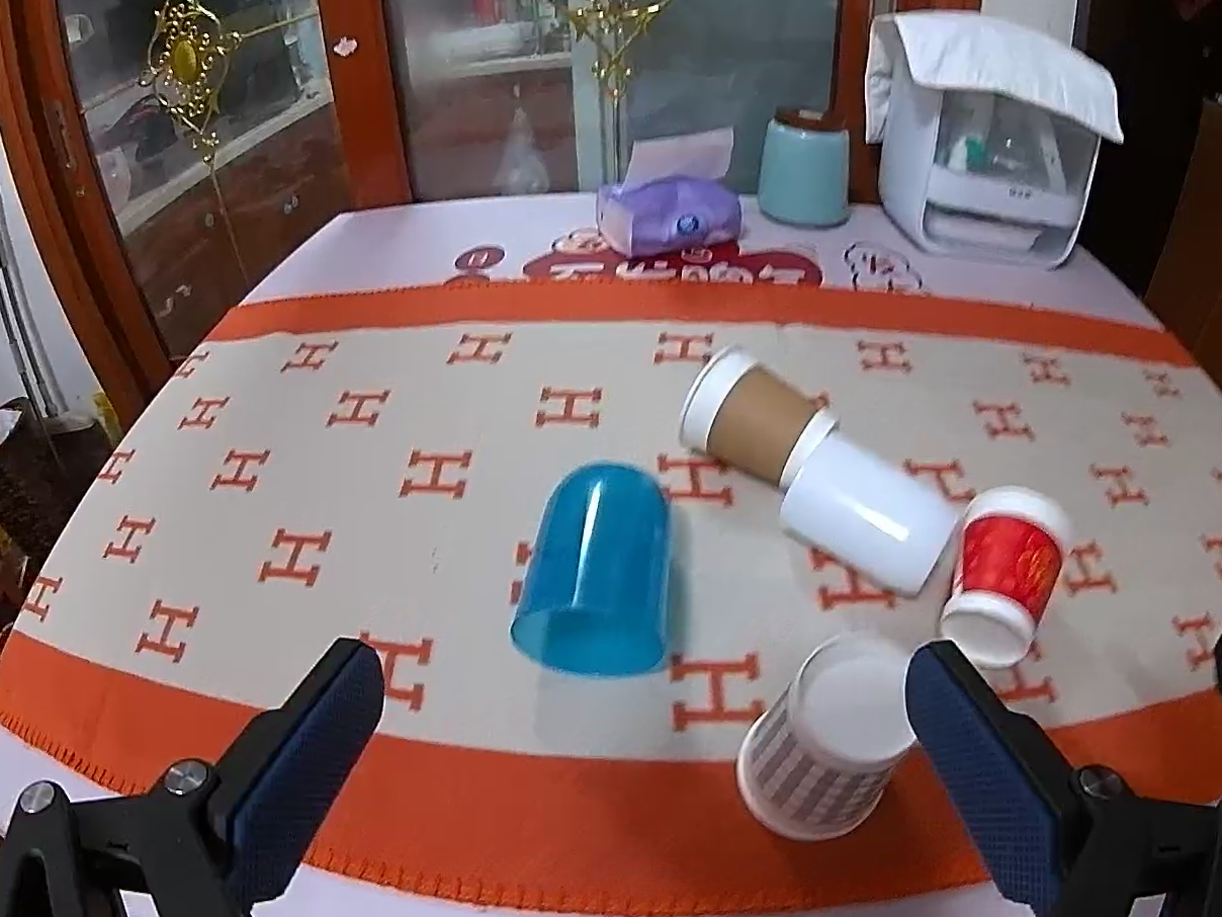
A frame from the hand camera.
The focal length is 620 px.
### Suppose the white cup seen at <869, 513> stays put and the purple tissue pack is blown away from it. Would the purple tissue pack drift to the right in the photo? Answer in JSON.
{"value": "no"}

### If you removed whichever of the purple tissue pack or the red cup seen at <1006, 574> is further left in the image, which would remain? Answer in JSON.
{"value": "the red cup"}

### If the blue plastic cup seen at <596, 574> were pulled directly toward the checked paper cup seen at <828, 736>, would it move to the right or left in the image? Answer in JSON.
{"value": "right"}

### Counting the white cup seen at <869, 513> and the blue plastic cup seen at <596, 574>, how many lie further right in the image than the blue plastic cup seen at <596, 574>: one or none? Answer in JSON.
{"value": "one"}

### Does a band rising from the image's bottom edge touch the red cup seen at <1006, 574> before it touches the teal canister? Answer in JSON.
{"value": "yes"}

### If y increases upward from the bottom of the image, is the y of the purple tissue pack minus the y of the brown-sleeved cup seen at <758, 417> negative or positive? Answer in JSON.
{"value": "positive"}

